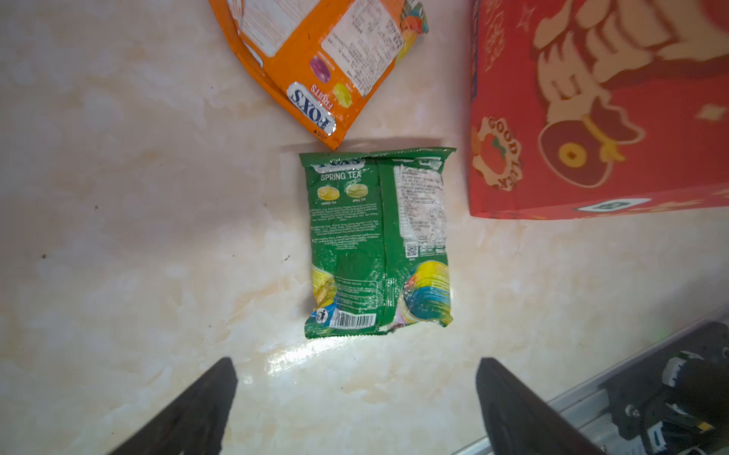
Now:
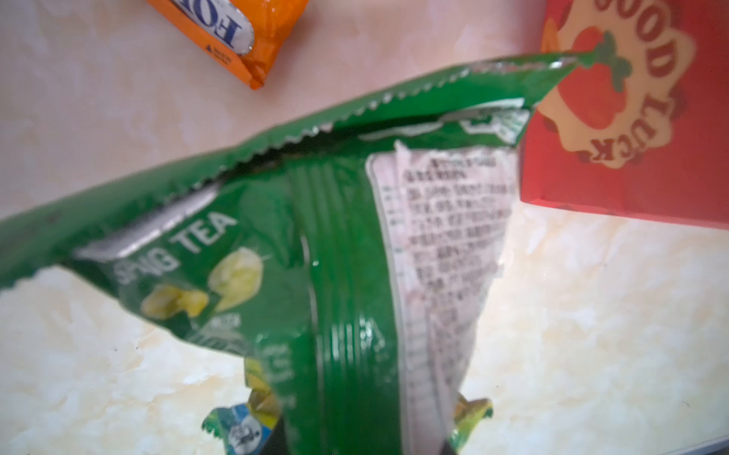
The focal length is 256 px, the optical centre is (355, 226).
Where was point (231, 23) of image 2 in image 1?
[326, 120]
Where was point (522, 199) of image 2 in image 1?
[471, 214]
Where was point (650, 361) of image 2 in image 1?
[555, 315]
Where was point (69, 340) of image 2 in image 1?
[175, 320]
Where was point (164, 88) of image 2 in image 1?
[273, 149]
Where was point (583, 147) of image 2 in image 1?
[495, 182]
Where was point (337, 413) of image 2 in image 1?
moved
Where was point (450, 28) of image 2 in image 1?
[427, 125]
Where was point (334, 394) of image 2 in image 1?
moved
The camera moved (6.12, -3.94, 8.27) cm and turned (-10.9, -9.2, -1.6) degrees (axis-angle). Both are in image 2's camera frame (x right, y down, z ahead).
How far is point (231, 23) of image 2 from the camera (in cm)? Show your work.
In image 1: (326, 120)
Lens distortion: small, but non-square pixels can throw off triangulation
Depth ≈ 10.3 cm
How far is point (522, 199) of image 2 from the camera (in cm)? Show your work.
In image 1: (471, 214)
Lens distortion: small
With the camera's turn undone = (471, 214) rotated by (10.9, 9.2, 1.6) degrees = (530, 165)
Shift in y = 165 - 199 = -34 px
Pixels from centre = 165 - 226 = -61 px
Depth = (focal length * move down - pixels from centre * move ahead) / shift = (256 * (-3.94) - (-61) * 8.27) / (-34) = (-1008.64 - (-504.47)) / (-34) = -504.17 / (-34) = 14.8 cm
